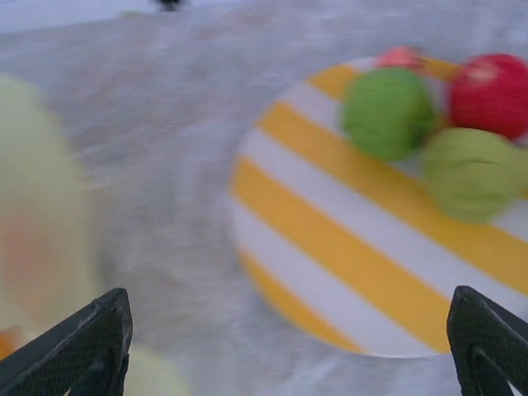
Suppose someone rolled the red ball at pixel (493, 96) directly at the green ball at pixel (390, 113). Would it head toward the right or left of the photo? -> left
Would the fruits be in the half of this photo touching the neighbouring image if the neighbour went on the left? -> no
If someone wants to set a spoon beside the green ball at pixel (390, 113) on the side opposite the gripper, which side, right or left, in the camera's view should they use? -> right
If the fruits were pushed to the left in the image, would it end up nearer the photo's centre? -> yes
Using the usual image convention with the origin at the top-left corner, which has a smaller row index: the red ball at pixel (493, 96) or the fruits? -> the red ball
Does a rightward nudge carry the yellow-and-white striped plate at pixel (360, 256) toward the centre or away from the centre of the image? -> away from the centre
